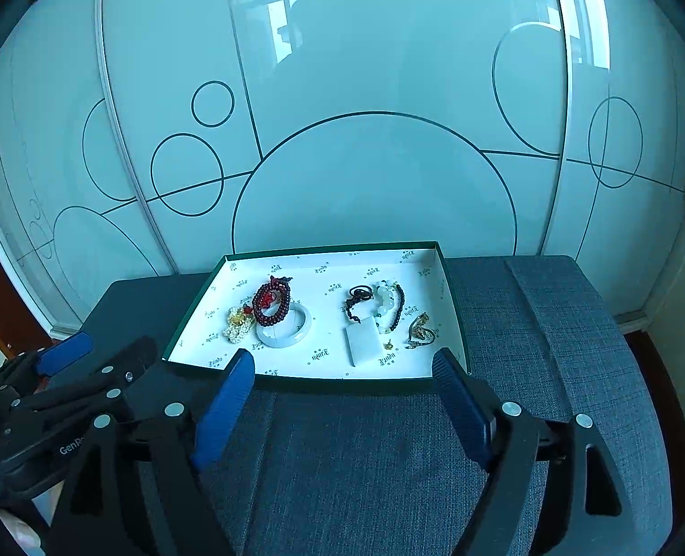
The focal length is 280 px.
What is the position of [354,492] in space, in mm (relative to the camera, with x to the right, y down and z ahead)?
(9, 178, 179)

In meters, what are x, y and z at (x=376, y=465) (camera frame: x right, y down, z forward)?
(0.028, 0.160, 0.196)

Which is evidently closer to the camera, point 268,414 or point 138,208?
point 268,414

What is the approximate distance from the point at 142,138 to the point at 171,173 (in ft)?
0.295

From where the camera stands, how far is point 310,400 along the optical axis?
0.835 feet

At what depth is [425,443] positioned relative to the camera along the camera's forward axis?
20.6 centimetres

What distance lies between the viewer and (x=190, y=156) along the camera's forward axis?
0.357 meters

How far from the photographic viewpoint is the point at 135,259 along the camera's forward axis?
0.502m

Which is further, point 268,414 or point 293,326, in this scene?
point 293,326

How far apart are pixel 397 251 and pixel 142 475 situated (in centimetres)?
43.9

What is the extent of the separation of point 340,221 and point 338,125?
0.482ft

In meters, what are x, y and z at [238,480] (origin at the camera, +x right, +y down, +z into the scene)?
(-0.096, 0.185, 0.191)

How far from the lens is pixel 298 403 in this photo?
253 mm

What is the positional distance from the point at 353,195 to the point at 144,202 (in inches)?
15.08

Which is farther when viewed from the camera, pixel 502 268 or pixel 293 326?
pixel 502 268

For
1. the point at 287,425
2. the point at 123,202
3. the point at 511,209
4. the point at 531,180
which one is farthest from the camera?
the point at 123,202

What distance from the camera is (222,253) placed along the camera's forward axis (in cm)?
47.5

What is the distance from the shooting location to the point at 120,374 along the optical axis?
0.329ft

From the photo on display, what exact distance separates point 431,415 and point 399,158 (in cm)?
31.8

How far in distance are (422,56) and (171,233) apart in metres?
0.508

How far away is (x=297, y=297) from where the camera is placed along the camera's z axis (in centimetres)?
37.4

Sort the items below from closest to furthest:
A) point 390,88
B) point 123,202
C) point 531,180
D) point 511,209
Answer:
point 390,88 → point 531,180 → point 511,209 → point 123,202

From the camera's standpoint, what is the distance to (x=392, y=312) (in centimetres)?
33.0
